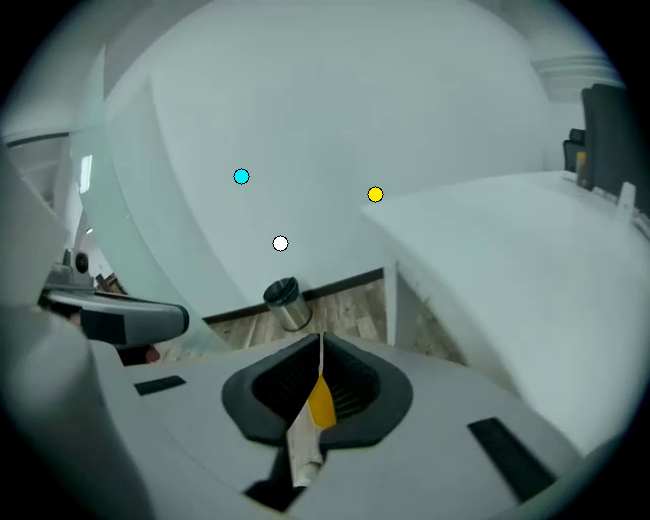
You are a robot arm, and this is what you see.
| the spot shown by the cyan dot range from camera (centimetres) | 78.6 |
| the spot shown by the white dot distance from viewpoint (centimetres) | 99.3 |
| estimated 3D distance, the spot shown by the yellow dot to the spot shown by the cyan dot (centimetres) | 82.4 |
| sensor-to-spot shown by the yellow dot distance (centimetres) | 88.5 |
